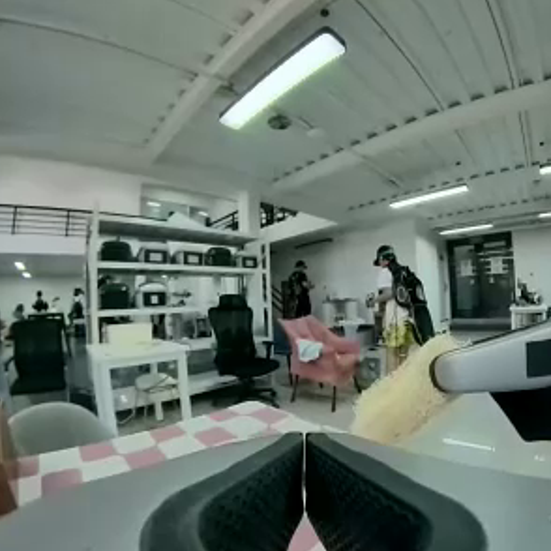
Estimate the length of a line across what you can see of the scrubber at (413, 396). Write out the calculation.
Physical size ≈ 3.9 cm
Edges: (391, 371), (431, 416)
Size in pixels = √((431 − 391)² + (416 − 371)²) = 60 px
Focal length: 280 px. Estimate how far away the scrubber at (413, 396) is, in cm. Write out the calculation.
Depth = focal length × physical size / size in pixels = 280 × 3.9 / 60 = 18.2 cm
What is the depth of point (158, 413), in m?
2.274
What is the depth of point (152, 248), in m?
2.579
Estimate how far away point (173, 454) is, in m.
0.419
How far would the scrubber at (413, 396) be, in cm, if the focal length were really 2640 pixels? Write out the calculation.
Depth = focal length × physical size / size in pixels = 2640 × 3.9 / 60 = 171.6 cm
